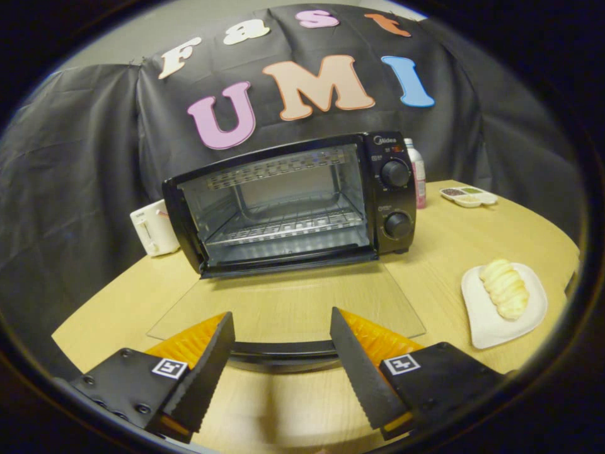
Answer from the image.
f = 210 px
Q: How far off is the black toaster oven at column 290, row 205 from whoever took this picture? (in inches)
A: 18.6 in or so.
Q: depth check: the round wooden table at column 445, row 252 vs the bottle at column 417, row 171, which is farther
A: The bottle lies farther out.
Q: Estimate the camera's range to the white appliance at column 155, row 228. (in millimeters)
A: 457 mm or so.
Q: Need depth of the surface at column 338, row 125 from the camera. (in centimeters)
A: About 63.6 cm.
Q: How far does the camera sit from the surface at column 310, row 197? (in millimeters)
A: 479 mm from the camera.
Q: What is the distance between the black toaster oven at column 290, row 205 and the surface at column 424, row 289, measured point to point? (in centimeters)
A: Approximately 34.8 cm.
